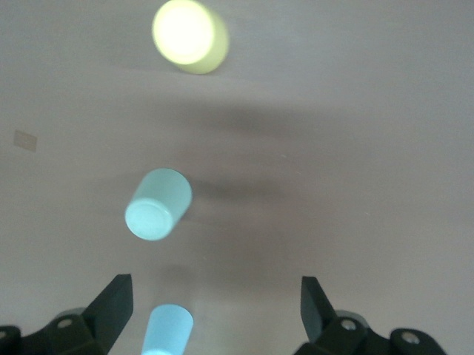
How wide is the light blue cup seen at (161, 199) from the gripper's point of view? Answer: 6.2 cm.
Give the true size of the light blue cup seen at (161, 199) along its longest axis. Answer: 10.1 cm.
